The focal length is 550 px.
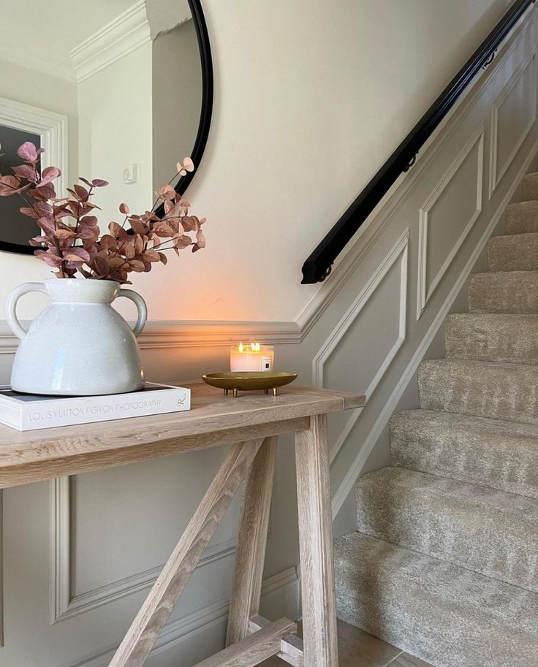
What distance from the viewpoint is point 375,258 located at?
6.44ft

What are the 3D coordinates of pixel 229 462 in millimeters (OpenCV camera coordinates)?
(-87, 285, 1210)

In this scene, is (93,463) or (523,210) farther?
(523,210)

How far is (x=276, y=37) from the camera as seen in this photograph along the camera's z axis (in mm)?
1558

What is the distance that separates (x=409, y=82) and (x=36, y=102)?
4.98 ft

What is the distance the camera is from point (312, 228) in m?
1.70

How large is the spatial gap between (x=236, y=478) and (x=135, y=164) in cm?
73

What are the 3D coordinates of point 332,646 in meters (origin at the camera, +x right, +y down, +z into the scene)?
(0.14, 0.67, 1.17)

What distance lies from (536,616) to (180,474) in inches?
37.2

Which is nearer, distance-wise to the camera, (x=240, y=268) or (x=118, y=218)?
(x=118, y=218)

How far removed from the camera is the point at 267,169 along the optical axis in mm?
1550

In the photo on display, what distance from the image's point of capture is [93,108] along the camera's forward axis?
3.76 ft

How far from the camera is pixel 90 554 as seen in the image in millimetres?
1196

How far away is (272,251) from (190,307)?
339 millimetres

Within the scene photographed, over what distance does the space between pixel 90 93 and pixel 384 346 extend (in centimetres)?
132

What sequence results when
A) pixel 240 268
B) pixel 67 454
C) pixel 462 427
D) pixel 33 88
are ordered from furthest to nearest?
pixel 462 427 → pixel 240 268 → pixel 33 88 → pixel 67 454

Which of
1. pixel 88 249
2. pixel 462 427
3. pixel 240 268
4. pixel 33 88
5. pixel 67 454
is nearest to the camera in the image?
pixel 67 454

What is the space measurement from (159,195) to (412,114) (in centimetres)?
150

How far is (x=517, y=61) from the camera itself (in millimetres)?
2955

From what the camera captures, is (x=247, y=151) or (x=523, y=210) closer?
(x=247, y=151)

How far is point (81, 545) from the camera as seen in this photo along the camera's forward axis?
1.18 m

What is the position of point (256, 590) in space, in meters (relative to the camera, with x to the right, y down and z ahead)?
(-0.03, 0.66, 1.41)

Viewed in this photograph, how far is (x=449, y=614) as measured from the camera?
4.59 ft
